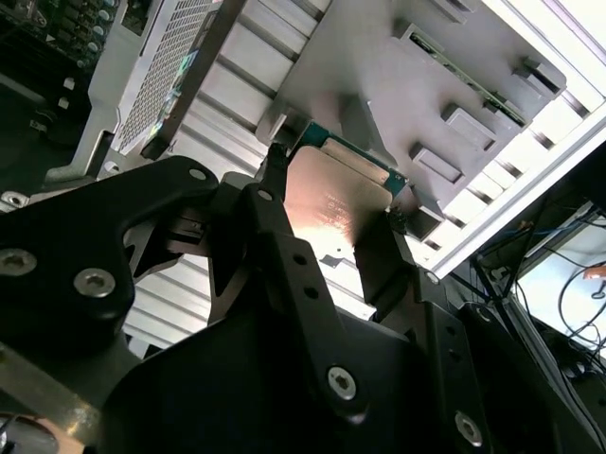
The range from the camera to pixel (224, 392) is 0.061 m.
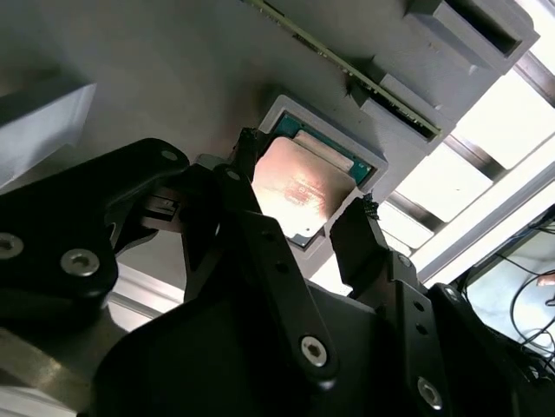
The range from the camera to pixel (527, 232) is 1.028 m.
